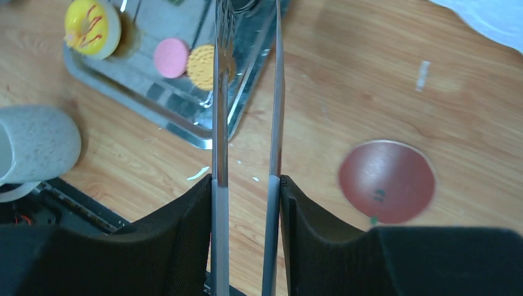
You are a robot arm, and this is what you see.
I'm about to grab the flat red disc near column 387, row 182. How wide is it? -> 0.087 metres
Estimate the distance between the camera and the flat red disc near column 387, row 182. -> 0.254 metres
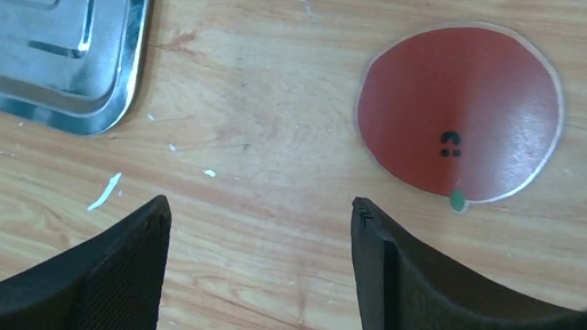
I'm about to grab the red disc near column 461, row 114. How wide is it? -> 0.089 metres
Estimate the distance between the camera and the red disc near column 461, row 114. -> 0.220 metres
